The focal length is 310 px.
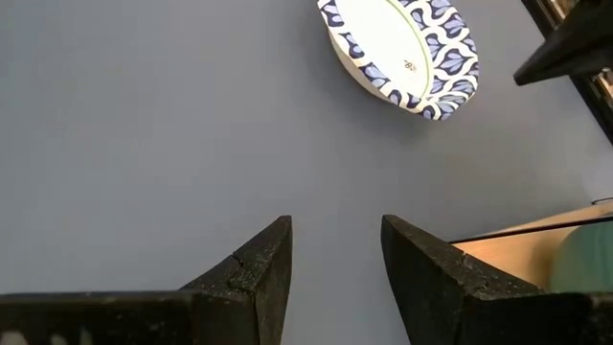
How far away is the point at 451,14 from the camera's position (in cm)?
31.1

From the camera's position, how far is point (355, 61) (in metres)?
0.225

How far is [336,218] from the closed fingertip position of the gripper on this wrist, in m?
0.116

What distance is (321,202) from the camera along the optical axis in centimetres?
22.2

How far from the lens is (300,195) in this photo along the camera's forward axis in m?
0.215

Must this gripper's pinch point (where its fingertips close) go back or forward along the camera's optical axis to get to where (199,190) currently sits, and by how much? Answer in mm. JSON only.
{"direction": "forward", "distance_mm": 74}

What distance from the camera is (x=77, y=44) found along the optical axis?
175 millimetres

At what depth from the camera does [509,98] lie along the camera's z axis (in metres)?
0.417

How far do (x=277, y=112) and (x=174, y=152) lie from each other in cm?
7.8

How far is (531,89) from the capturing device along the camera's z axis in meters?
0.462

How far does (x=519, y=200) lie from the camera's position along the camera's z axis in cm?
35.1

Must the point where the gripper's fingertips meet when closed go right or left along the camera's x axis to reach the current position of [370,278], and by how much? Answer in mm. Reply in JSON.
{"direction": "right", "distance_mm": 33}

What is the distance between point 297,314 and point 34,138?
170 millimetres

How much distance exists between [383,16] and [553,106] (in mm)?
368

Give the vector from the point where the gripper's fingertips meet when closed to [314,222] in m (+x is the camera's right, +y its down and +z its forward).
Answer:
(-0.007, 0.013, 0.105)

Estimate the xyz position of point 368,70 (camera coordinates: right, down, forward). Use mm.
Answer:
(43, -77, 226)

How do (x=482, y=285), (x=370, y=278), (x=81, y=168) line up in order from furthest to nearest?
(x=370, y=278)
(x=81, y=168)
(x=482, y=285)

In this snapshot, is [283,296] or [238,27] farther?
[238,27]

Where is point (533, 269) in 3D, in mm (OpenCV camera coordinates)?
(173, 73, 238)

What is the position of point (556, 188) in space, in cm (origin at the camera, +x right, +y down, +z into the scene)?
(32.5, 1.7, 40.4)

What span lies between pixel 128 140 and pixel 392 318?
0.207m

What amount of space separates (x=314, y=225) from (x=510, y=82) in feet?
1.283

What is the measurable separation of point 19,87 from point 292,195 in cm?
15.8

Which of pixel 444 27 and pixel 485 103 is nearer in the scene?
pixel 444 27

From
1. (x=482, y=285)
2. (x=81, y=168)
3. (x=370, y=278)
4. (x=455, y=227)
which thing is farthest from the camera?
(x=455, y=227)

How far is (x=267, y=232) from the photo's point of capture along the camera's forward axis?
0.090 meters

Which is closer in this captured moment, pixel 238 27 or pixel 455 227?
pixel 238 27
